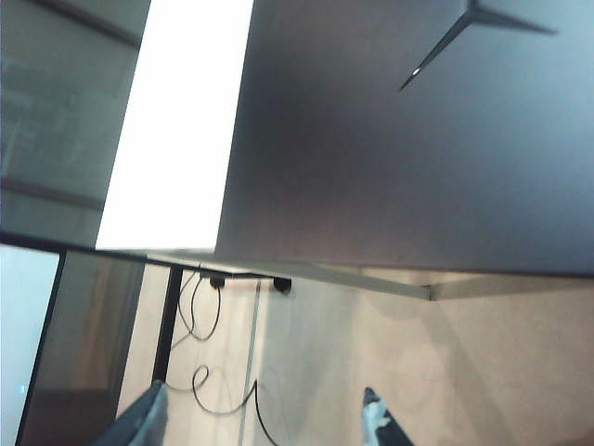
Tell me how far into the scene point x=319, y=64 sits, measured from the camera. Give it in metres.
0.233 meters.
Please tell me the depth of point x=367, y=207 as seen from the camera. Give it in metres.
0.182 meters.
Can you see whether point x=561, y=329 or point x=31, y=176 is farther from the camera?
Point x=31, y=176.
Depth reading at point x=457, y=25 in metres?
0.164 meters.
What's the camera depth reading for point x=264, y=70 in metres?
0.284 meters.
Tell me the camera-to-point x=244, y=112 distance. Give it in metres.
0.296 meters.
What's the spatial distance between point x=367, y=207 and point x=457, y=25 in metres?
0.079 meters.
